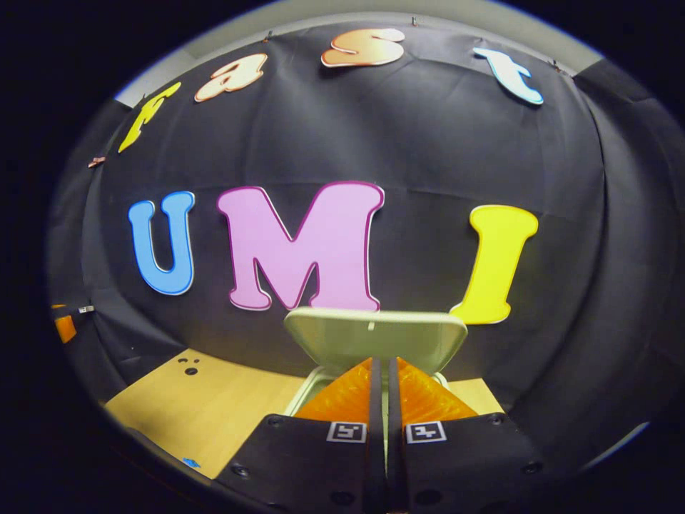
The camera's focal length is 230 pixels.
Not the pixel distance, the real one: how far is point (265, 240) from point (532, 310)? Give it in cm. 63.9cm.
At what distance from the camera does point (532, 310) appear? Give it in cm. 39.5cm.
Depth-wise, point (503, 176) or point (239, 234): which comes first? Point (503, 176).
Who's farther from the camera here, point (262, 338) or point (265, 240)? Point (262, 338).
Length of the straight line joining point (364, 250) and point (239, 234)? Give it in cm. 26.8cm.
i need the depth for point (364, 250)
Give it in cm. 42.3cm.
